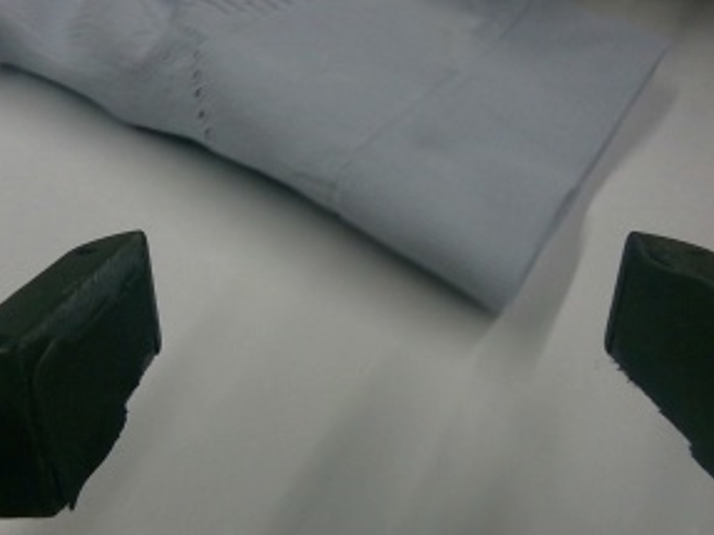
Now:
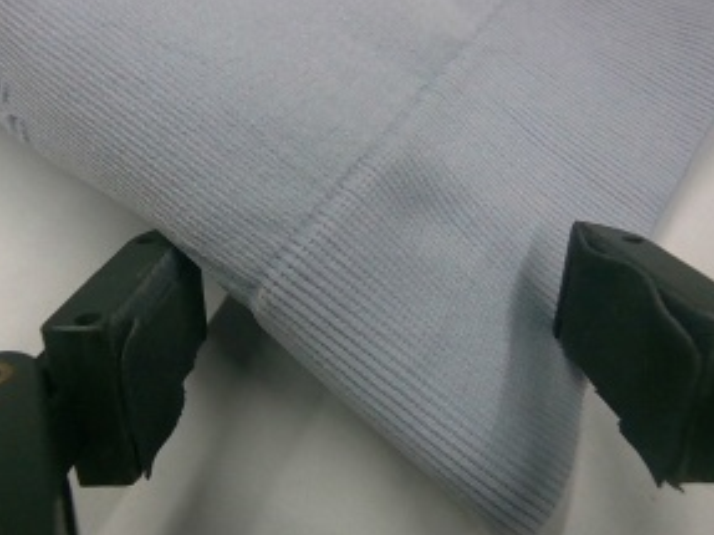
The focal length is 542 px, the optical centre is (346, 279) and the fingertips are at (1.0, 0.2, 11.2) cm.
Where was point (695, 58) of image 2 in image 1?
[607, 82]
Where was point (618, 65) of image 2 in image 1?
[557, 87]
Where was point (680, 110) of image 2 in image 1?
[599, 110]
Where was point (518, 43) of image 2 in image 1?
[491, 74]
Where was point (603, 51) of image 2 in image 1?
[547, 80]
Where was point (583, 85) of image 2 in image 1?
[534, 97]
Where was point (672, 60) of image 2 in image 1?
[593, 83]
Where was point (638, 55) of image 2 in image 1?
[570, 82]
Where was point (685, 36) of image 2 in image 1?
[600, 70]
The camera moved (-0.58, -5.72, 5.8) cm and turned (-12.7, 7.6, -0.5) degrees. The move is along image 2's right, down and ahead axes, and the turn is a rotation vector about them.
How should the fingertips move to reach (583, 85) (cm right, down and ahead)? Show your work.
Match in image 1: (534, 97)
Lens distortion: small
With the camera's turn undone = (534, 97) rotated by (12.7, -7.6, 0.5) degrees = (474, -38)
Shift in y = -38 - 85 = -123 px
Pixels from centre = -38 - 279 = -317 px
Depth = (focal length * move down - pixels from centre * move ahead) / shift = (542 * (-5.72) - (-317) * 5.8) / (-123) = (-3100.24 - (-1838.6)) / (-123) = -1261.64 / (-123) = 10.3 cm
Right of the camera = (x - centre x) * depth / focal length = (583 - 346) * 10.3 / 542 = 4.5 cm
Down from the camera = (y - centre y) * depth / focal length = (85 - 279) * 10.3 / 542 = -3.7 cm
From the fingertips = (right, down, depth) - fingertips = (4.5, -3.7, 10.3) - (1.0, 0.2, 11.2) = (3.5, -3.9, -0.9) cm
Is that point where the fingertips would close? no
